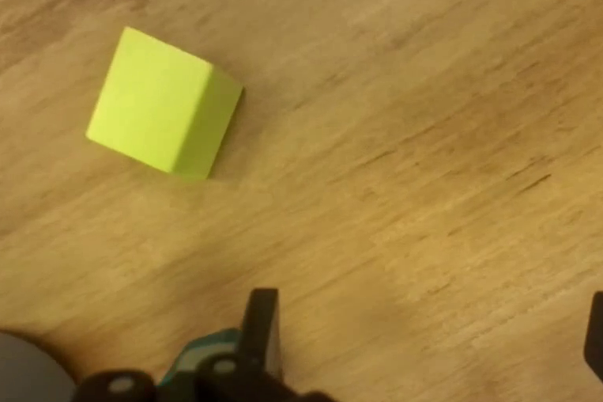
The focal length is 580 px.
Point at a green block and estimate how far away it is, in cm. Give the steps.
Position in the image: (168, 96)
Edges: (104, 82), (225, 131)
Size in pixels = √((225 - 104)² + (131 - 82)²) = 131 px
True size ≈ 3.9 cm
Distance = focal length × true size / size in pixels = 580 × 3.9 / 131 = 17.3 cm
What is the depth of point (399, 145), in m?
0.20
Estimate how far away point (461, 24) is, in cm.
19.0
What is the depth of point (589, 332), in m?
0.16
